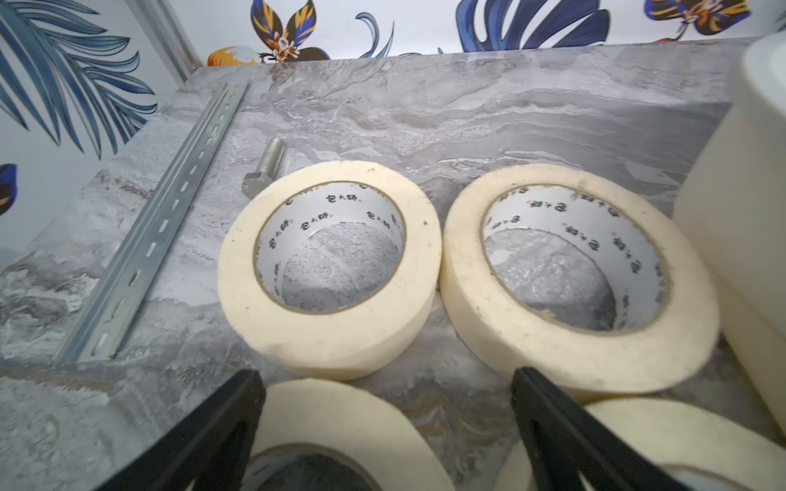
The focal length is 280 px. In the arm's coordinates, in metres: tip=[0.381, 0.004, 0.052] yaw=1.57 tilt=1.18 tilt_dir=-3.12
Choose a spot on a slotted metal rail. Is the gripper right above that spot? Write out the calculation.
Slotted metal rail: at (148, 242)
Going straight down, the gripper lands at: (391, 409)
Offset right in the picture ≈ -0.170 m
Offset up in the picture ≈ 0.098 m
Picture right, in the arm's axes = (cos(yaw), sin(yaw)) = (cos(1.57), sin(1.57)) = (0.001, 1.000)
Picture up, in the arm's axes = (-sin(yaw), cos(yaw)) = (-1.000, 0.001)
Move = offset right × picture right + offset up × picture up = -0.170 × (0.001, 1.000) + 0.098 × (-1.000, 0.001) = (-0.098, -0.170) m
Goal = tip + move = (0.381, 0.004) + (-0.098, -0.170) = (0.283, -0.166) m
Distance to move = √((-0.098)² + (-0.170)²) = 0.196 m
Lined up (within 0.02 m)? 0.196 ≥ 0.02, so no
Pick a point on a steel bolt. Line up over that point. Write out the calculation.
Steel bolt: at (266, 167)
Going straight down, the gripper lands at: (391, 409)
Offset right in the picture ≈ -0.097 m
Offset up in the picture ≈ 0.157 m
Picture right, in the arm's axes = (cos(yaw), sin(yaw)) = (cos(1.57), sin(1.57)) = (0.001, 1.000)
Picture up, in the arm's axes = (-sin(yaw), cos(yaw)) = (-1.000, 0.001)
Move = offset right × picture right + offset up × picture up = -0.097 × (0.001, 1.000) + 0.157 × (-1.000, 0.001) = (-0.157, -0.097) m
Goal = tip + move = (0.381, 0.004) + (-0.157, -0.097) = (0.224, -0.093) m
Distance to move = √((-0.157)² + (-0.097)²) = 0.185 m
Lined up to begin with (within 0.02 m)? 0.185 ≥ 0.02, so no
